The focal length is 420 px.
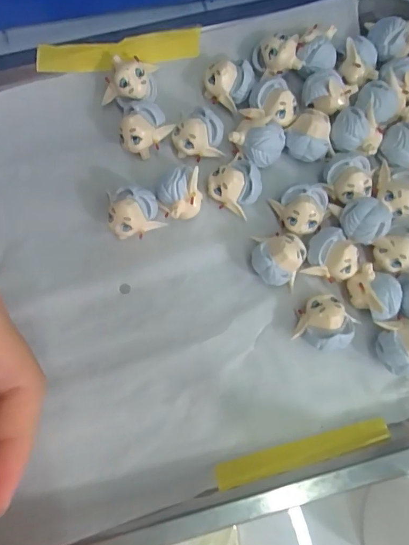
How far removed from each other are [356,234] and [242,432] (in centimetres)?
11.9

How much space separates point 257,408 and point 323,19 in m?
0.227

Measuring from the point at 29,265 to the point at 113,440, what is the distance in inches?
4.06

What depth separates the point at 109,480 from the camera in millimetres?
216

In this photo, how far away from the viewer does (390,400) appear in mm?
225

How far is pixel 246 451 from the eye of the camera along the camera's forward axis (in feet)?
0.721

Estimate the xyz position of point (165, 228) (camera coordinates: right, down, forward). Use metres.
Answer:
(-0.022, -0.024, 0.234)

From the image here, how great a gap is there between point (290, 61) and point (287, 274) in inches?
4.82

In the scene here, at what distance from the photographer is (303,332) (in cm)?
22.0

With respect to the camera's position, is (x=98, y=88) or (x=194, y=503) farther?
(x=98, y=88)

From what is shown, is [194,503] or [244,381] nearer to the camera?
[194,503]

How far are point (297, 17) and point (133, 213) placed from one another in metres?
0.152

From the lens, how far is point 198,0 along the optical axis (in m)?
0.260

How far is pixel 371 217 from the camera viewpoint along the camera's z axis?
0.213 meters

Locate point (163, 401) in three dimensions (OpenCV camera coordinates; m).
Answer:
(-0.021, 0.068, 0.223)

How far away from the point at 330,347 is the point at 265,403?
45mm

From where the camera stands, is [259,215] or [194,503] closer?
[194,503]

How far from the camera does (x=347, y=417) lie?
0.733 ft

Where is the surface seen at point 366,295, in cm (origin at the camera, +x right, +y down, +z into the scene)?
(8.2, 1.2, 21.5)

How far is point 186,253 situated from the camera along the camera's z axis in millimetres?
236

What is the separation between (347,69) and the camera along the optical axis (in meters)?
0.244
